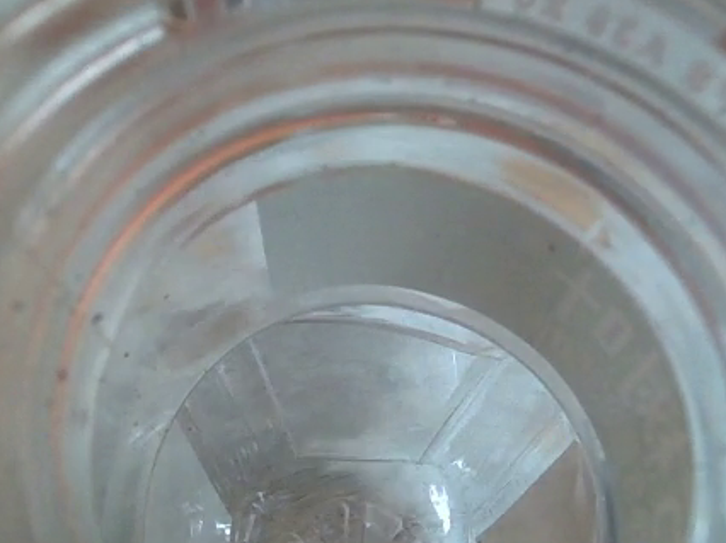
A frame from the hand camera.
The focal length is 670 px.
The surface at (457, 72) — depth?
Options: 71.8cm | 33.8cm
33.8cm
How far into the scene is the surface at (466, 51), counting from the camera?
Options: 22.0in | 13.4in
13.4in
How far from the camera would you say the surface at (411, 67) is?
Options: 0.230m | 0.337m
0.337m
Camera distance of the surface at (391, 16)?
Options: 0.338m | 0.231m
0.338m
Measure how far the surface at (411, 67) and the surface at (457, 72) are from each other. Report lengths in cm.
2.4cm.
